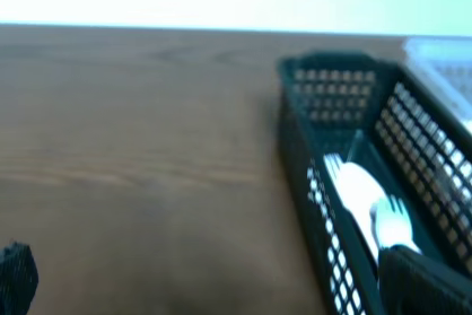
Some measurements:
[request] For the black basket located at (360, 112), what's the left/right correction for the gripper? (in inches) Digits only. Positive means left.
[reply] -6.7
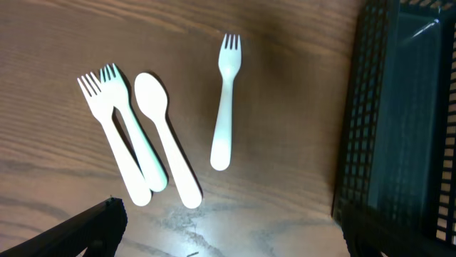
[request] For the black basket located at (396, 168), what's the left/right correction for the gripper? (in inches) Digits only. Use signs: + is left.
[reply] -7.5
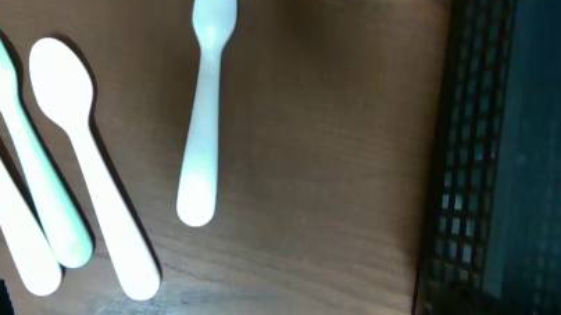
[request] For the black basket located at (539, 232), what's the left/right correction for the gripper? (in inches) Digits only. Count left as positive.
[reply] -7.5
